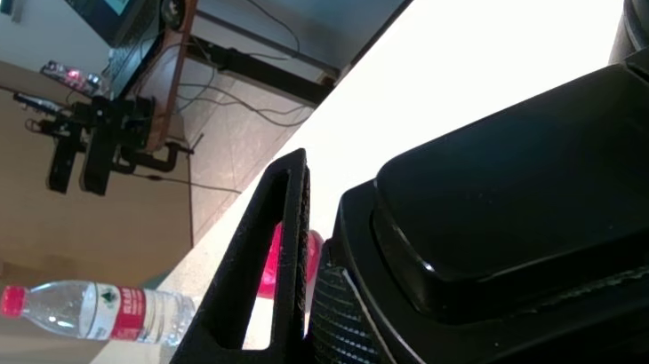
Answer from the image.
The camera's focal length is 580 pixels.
From the camera's point of view, which is nearer: point (28, 226) or point (423, 124)?
a. point (28, 226) b. point (423, 124)
-> b.
How much more remote from the camera is point (292, 67) than point (417, 328)?
a. 1.94 m b. 1.15 m c. 3.28 m d. 0.68 m
-> a.
So how far away from us is point (34, 340) in this picture?
a. 3.26 m b. 2.20 m
-> b.
What's the straight distance from point (292, 67) over to point (28, 226)?
a. 0.29 m b. 1.38 m c. 0.64 m
-> b.
Straight-line distance, point (23, 217) to point (34, 340)?
a. 1.20 m b. 0.57 m
-> b.
How far apart are point (417, 328) and point (109, 329) in real space, point to point?
a. 0.66 m b. 1.43 m
-> a.
